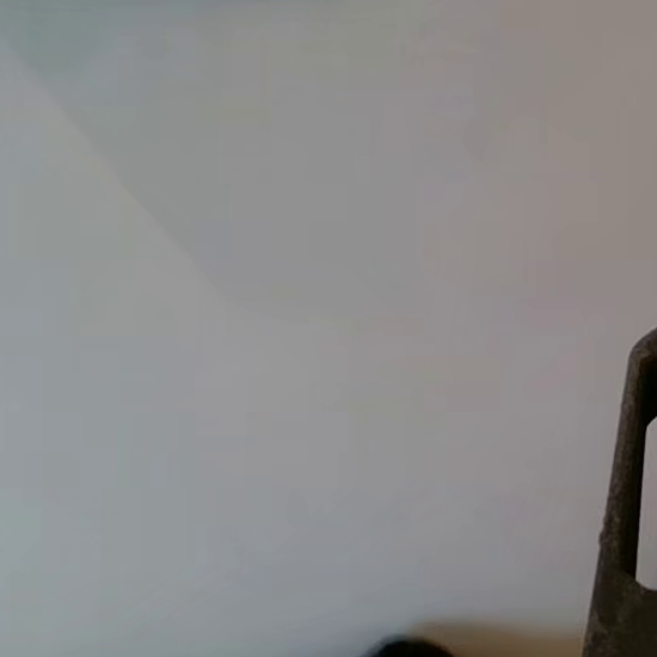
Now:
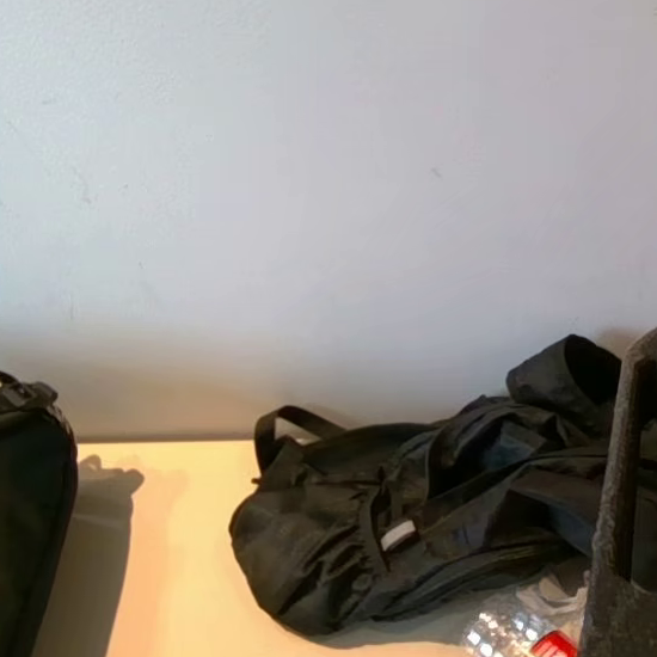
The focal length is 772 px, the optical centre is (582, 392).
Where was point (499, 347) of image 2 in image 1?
[304, 655]
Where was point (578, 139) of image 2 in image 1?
[378, 492]
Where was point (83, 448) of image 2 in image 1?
out of view
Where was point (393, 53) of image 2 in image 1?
[174, 450]
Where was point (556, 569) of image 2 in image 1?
out of view
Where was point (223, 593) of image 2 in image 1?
out of view
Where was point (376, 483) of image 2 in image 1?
out of view
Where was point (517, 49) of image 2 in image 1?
[311, 435]
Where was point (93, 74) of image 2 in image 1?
out of view
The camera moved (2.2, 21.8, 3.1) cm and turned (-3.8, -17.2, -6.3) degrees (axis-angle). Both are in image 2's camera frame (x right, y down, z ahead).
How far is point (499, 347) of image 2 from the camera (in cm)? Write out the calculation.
Same point in image 1: (304, 655)
Lens distortion: small
Without the rotation = (304, 655) rotated by (3.8, 17.2, 6.3) degrees = (527, 567)
Shift in y = 567 - 347 = 220 px
Pixels from centre = 567 - 392 = 175 px
Depth = (focal length · move down - pixels from centre · move ahead) / shift = (772 · 21.8 - 175 · 3.1) / 220 = (16829.6 - 542.5) / 220 = 16287.1 / 220 = 74.0 cm
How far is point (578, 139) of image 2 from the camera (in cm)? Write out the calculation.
Same point in image 1: (378, 492)
Lens distortion: small
Without the rotation = (378, 492) rotated by (3.8, 17.2, 6.3) degrees = (608, 428)
Shift in y = 428 - 139 = 289 px
Pixels from centre = 428 - 392 = 36 px
Depth = (focal length · move down - pixels from centre · move ahead) / shift = (772 · 21.8 - 36 · 3.1) / 289 = (16829.6 - 111.6) / 289 = 16718 / 289 = 57.8 cm
